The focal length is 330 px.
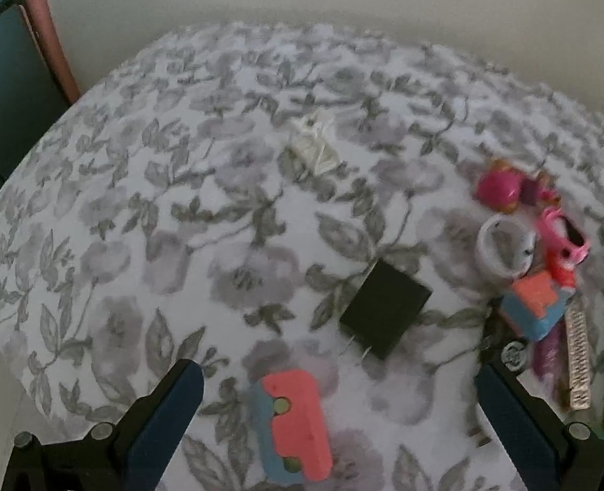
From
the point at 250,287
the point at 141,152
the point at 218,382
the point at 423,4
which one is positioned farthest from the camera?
the point at 423,4

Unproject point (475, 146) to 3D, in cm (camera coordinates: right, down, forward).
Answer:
(18.2, -10.9, 29.9)

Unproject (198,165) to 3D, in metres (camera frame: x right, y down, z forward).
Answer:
(-0.109, -0.085, 0.322)

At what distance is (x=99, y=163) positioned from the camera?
359 millimetres

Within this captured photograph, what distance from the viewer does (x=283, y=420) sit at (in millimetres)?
173

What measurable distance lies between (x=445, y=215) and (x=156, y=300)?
0.829ft

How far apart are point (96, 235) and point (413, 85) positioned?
0.414 meters

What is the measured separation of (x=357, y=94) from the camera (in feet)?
1.189

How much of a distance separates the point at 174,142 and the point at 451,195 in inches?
12.17

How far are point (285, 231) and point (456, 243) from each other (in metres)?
0.141

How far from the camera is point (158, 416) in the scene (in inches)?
2.98

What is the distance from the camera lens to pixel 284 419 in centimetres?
17.3

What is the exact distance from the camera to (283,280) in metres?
0.243

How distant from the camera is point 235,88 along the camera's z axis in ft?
1.312

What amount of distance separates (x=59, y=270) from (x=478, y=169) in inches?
17.62

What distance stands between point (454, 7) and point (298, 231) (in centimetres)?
47.9

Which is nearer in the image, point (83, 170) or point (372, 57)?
point (83, 170)

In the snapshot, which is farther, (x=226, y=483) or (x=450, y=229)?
(x=450, y=229)

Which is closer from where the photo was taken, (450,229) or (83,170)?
(450,229)

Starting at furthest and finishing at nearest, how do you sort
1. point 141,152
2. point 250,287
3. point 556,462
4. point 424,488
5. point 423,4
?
point 423,4 > point 141,152 > point 250,287 > point 424,488 > point 556,462

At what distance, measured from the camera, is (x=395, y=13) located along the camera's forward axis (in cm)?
45.0

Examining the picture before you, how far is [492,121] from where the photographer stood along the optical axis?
322 millimetres

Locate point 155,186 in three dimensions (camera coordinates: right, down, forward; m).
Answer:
(-0.156, -0.064, 0.315)
